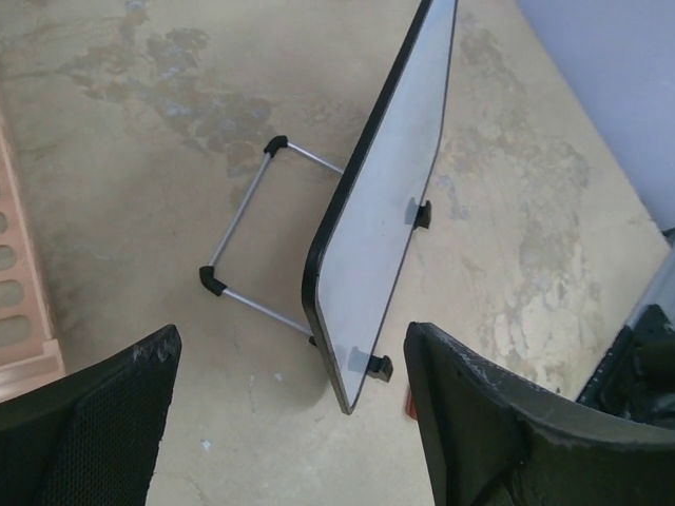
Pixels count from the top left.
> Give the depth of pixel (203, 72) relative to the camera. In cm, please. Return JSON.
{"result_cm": 39.5}
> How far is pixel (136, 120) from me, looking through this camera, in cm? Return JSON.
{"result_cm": 35.5}
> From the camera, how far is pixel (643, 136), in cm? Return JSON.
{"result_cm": 69.9}
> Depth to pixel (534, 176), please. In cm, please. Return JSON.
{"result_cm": 58.4}
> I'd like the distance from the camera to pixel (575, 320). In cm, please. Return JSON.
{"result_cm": 54.2}
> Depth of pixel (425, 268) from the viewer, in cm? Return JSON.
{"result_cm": 45.4}
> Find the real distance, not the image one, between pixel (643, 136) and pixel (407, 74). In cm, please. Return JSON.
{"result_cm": 63.8}
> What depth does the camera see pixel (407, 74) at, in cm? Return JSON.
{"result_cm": 23.6}
